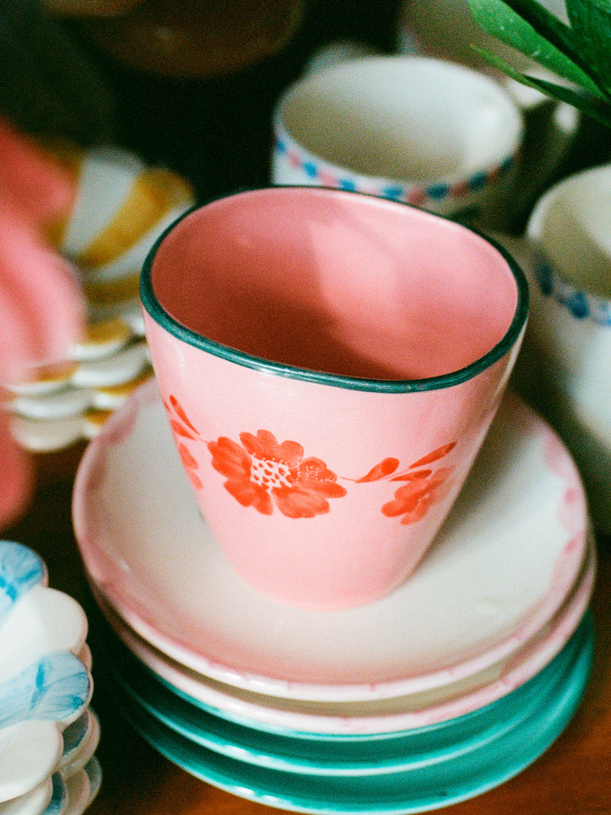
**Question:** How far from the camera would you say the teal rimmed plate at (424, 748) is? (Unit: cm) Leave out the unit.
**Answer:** 29

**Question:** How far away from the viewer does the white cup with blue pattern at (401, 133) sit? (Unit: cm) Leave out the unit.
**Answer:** 44

